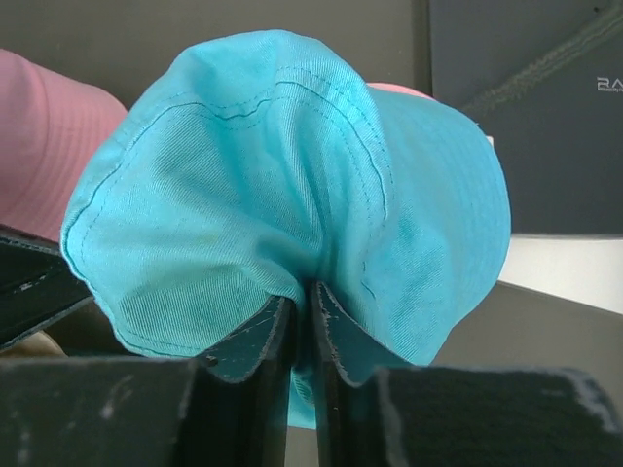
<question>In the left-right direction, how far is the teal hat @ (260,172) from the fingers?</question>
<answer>left by 1.6 centimetres</answer>
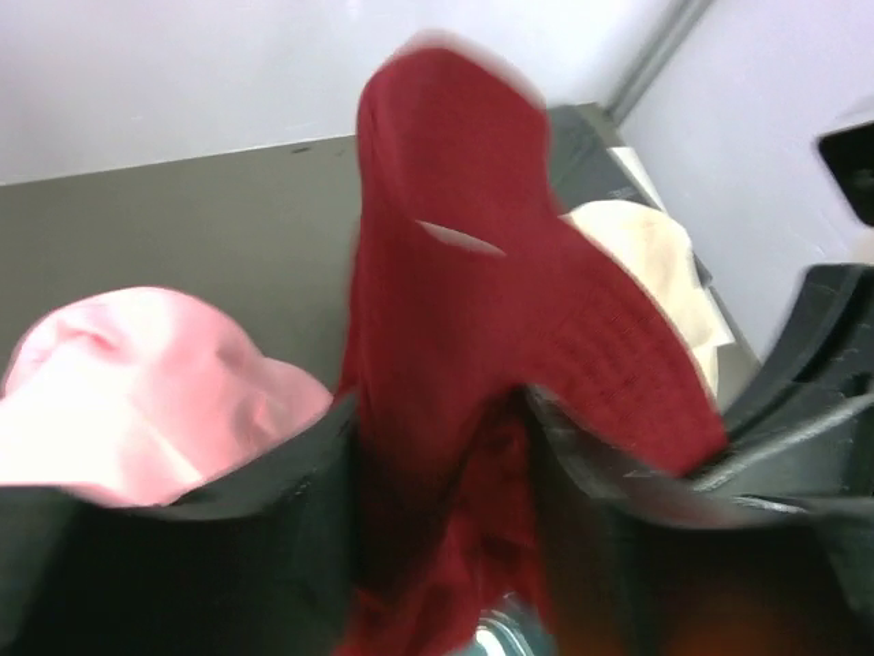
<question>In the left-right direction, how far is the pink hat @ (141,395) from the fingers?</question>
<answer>left by 13.9 centimetres</answer>
